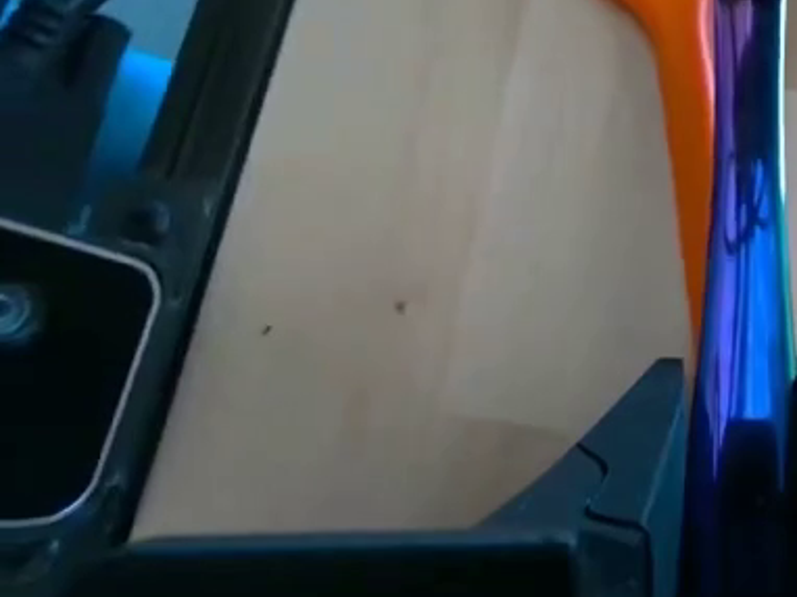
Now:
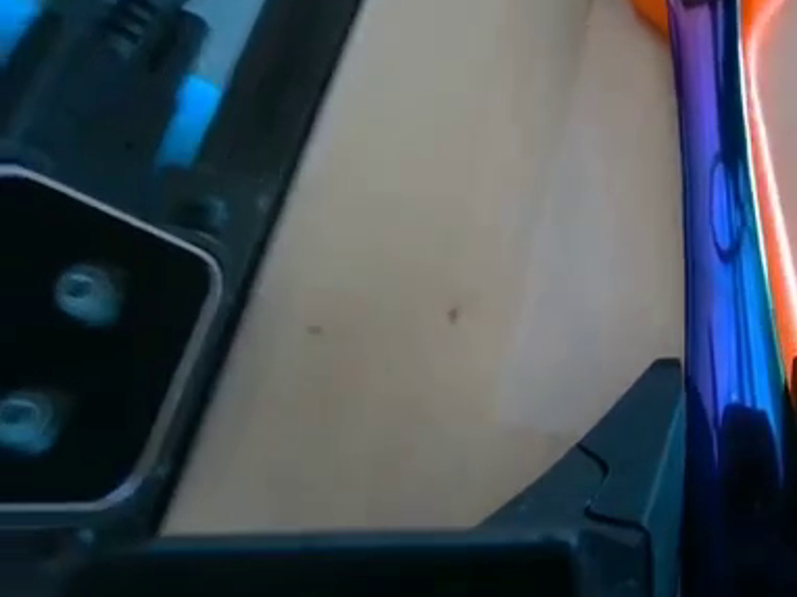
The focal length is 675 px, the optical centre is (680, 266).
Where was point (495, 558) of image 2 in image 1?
on the gripper
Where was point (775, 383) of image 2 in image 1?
on the gripper
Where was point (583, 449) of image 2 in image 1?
on the gripper
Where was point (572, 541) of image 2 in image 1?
on the gripper
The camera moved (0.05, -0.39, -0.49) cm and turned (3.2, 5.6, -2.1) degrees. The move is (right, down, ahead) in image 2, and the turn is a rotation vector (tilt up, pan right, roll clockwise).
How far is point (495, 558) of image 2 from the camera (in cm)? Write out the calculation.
Same point in image 1: it moves with the camera, so can't triangulate
Depth by eye ≈ 3.3 cm
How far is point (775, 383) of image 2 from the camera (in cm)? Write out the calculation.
Same point in image 1: it moves with the camera, so can't triangulate
Depth by eye ≈ 9.4 cm
